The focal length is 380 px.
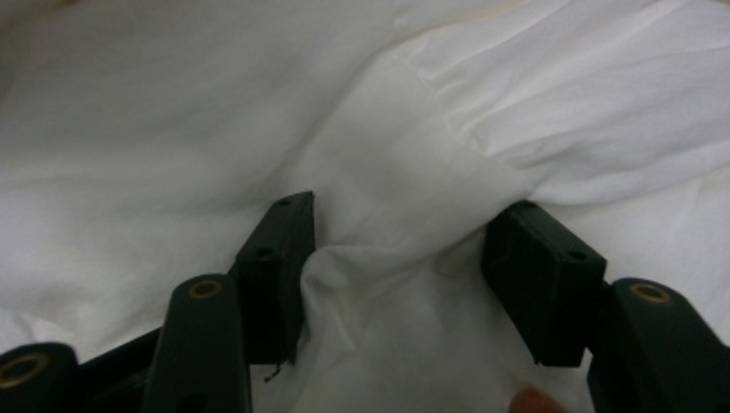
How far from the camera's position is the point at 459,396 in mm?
92

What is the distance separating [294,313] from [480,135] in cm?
8.1

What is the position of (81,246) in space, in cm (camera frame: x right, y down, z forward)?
(-8.8, 1.2, 11.5)

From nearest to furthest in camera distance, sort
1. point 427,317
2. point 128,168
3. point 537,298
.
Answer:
point 537,298 < point 427,317 < point 128,168

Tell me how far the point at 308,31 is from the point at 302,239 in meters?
0.102

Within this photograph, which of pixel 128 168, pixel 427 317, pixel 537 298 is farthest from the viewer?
pixel 128 168

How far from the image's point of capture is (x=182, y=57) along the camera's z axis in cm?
15.8

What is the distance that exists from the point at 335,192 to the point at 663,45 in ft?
0.440

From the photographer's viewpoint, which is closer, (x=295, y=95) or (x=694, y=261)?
(x=694, y=261)

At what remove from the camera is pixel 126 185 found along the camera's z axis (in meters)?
0.129

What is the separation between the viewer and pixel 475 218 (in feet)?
0.337

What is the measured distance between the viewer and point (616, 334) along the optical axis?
6.4 centimetres

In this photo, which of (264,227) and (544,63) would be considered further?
(544,63)

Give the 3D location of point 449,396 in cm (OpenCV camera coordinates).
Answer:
(2.1, 4.7, 9.2)

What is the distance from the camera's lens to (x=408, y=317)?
104 millimetres

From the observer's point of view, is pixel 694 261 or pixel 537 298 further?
pixel 694 261

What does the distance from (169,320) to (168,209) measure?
0.243ft

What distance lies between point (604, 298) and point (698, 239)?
0.069 metres

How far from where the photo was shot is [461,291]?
0.108 metres

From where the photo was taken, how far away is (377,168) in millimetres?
126

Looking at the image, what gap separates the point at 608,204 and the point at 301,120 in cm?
10.9

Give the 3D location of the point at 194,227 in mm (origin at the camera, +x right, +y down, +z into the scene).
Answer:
(-58, 7, 126)

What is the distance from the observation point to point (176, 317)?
64 millimetres
